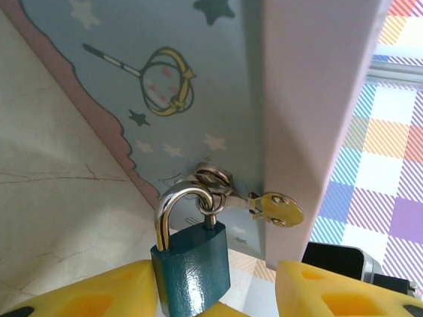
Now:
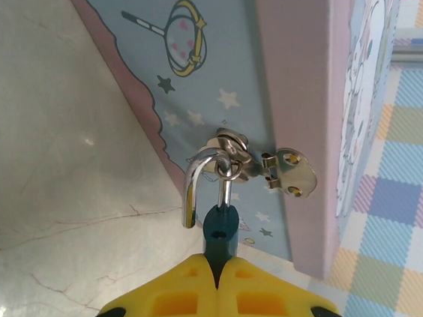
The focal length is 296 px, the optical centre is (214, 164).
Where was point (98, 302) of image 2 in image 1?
[36, 286]
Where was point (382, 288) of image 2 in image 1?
hidden
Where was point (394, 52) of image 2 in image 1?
hidden
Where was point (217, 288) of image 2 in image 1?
on the gripper
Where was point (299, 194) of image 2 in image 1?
moved
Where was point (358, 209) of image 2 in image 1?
hidden
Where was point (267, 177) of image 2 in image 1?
moved
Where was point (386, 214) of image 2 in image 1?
[323, 212]
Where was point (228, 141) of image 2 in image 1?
moved
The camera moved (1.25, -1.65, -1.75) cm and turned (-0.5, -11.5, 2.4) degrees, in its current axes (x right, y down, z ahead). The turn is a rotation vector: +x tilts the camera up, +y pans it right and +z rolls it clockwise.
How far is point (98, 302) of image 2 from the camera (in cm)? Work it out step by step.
Match in image 1: (36, 286)
Lens distortion: small
Corrected for the turn = (36, 286) rotated by (0.5, 11.5, -2.4) degrees = (114, 278)
Disparity in y = 278 - 302 = -24 px
Pixels from centre = 278 - 164 = 114 px
Depth = (focal length * move down - pixels from centre * move ahead) / disparity = (296 * (-1.65) - 114 * (-1.75)) / (-24) = (-488.4 - (-199.5)) / (-24) = -288.9 / (-24) = 12.0 cm
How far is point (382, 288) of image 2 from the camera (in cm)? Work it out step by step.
Match in image 1: hidden, so can't triangulate
Depth by eye ~ 60.8 cm
